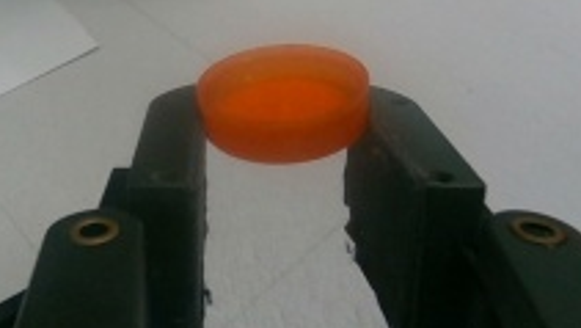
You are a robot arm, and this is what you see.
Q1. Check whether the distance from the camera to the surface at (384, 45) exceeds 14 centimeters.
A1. Yep

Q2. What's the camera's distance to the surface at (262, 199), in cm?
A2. About 18.5 centimeters

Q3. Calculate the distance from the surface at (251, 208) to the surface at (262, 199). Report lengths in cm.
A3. About 0.5 centimeters

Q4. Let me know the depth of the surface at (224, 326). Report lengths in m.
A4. About 0.158 meters

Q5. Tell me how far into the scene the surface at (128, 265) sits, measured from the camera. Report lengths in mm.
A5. About 64 millimeters

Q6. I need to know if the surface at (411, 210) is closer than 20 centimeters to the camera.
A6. Yep

